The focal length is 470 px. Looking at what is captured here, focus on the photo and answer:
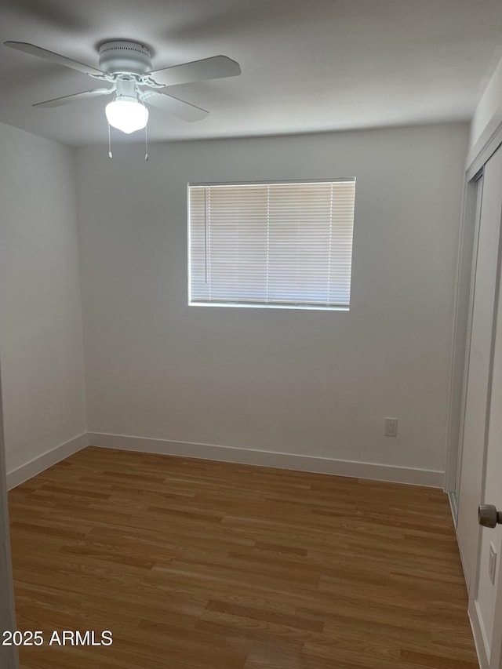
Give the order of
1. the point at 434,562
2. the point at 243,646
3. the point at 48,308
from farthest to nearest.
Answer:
1. the point at 48,308
2. the point at 434,562
3. the point at 243,646

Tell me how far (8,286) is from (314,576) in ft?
8.76

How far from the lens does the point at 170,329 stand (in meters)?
3.86

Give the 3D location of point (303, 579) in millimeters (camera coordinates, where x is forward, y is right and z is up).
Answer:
(2375, 266, -1234)

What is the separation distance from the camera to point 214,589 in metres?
2.30

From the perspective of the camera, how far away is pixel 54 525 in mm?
2877

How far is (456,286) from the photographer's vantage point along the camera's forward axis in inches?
124

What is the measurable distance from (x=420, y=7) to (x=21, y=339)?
307cm

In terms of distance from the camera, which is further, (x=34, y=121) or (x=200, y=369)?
(x=200, y=369)

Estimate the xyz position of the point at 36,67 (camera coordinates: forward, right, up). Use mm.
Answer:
(2143, -973, 1209)

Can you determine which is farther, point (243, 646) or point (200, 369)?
point (200, 369)

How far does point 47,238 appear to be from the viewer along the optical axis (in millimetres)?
3602

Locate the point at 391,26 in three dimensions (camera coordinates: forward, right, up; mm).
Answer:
(1754, 520, 1144)

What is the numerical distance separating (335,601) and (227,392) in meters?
1.85

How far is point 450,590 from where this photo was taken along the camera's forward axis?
2.30 metres

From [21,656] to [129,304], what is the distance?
2534 millimetres

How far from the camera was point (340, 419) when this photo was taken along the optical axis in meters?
3.55

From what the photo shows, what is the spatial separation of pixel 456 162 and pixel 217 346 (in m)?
2.13

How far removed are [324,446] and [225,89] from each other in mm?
2522

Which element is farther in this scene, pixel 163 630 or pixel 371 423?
pixel 371 423

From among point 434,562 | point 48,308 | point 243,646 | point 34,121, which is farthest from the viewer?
point 48,308

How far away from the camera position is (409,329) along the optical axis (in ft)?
10.9

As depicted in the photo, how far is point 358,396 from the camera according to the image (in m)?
3.49
